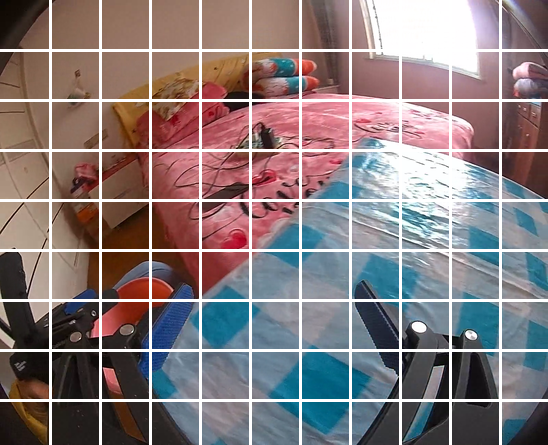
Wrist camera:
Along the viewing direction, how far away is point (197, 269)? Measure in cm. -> 42cm
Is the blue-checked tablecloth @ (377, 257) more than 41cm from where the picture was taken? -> nope
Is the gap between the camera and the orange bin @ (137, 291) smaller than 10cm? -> nope
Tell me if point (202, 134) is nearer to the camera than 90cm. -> nope
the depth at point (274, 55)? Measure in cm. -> 190cm
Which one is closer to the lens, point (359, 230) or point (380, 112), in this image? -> point (359, 230)
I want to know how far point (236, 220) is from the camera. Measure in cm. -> 44cm
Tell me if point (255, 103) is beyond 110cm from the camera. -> yep
